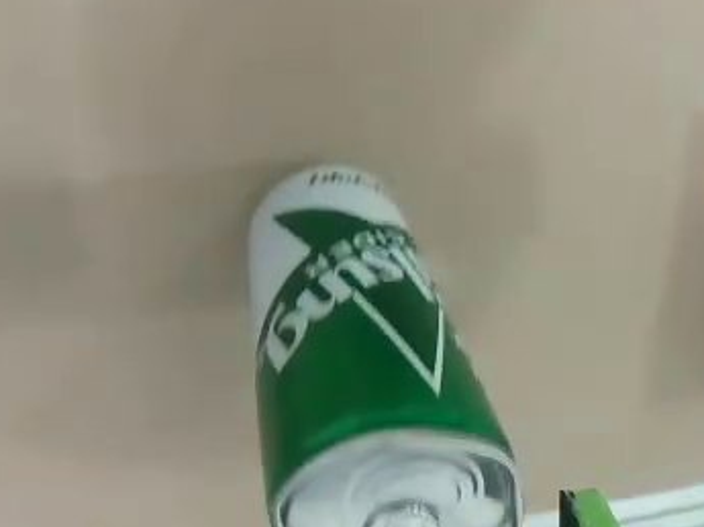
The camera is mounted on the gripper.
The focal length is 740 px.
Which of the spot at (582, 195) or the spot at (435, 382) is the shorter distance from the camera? the spot at (435, 382)
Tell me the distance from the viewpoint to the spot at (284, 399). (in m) 0.15 m
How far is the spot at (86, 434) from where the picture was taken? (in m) 0.28 m
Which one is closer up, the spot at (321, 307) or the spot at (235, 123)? the spot at (321, 307)
